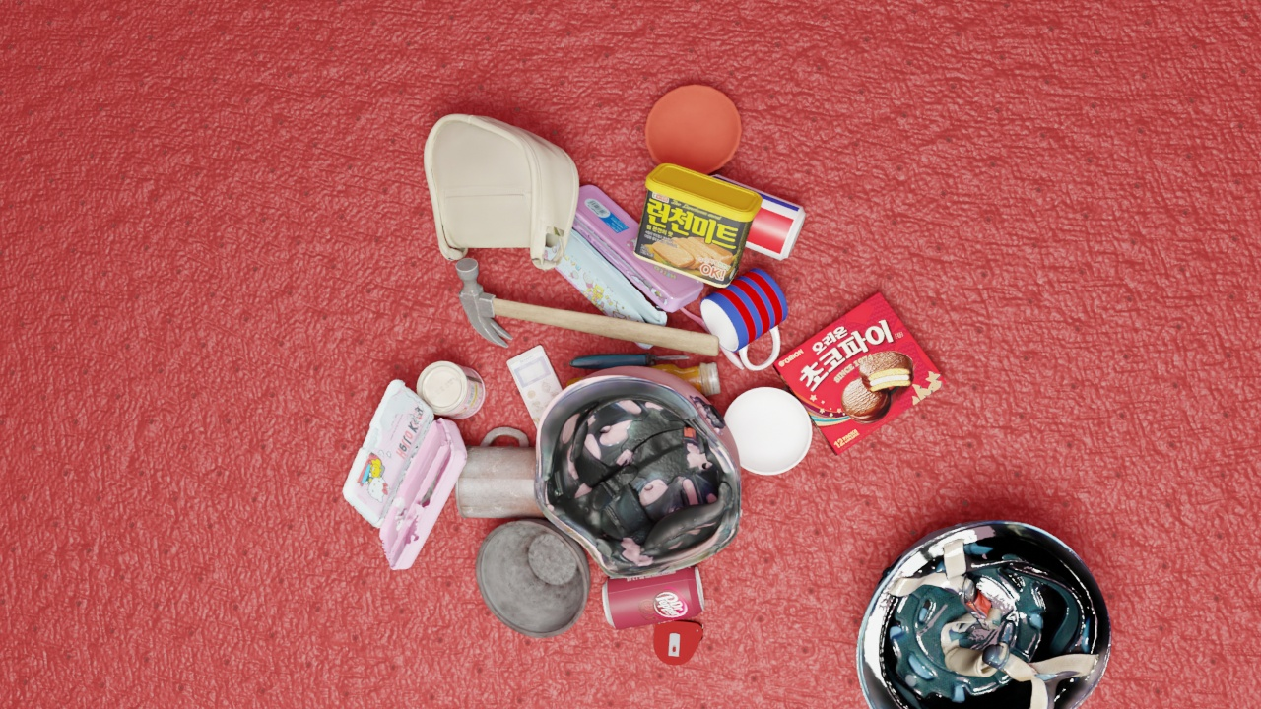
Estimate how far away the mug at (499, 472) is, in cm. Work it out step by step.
Edges: (499, 427), (499, 518)
Actual size across the view ≈ 11.3 cm
Apparent size = 518 - 427 = 91 px
Focal length ≈ 900 px
Distance = focal length × actual size / apparent size = 900 × 11.3 / 91 = 111.8 cm
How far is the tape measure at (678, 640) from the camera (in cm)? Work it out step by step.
Edges: (653, 635), (703, 635)
Actual size across the view ≈ 6.0 cm
Apparent size = 703 - 653 = 50 px
Distance = focal length × actual size / apparent size = 900 × 6.0 / 50 = 108.0 cm
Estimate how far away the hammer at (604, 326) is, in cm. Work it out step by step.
Edges: (456, 271), (717, 356)
Actual size across the view ≈ 33.4 cm
Apparent size = √((717 - 456)² + (356 - 271)²) = 274 px
Distance = focal length × actual size / apparent size = 900 × 33.4 / 274 = 109.7 cm
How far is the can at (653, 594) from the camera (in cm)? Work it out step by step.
Edges: (603, 606), (703, 591)
Actual size across the view ≈ 12.1 cm
Apparent size = √((703 - 603)² + (606 - 591)²) = 101 px
Distance = focal length × actual size / apparent size = 900 × 12.1 / 101 = 107.8 cm
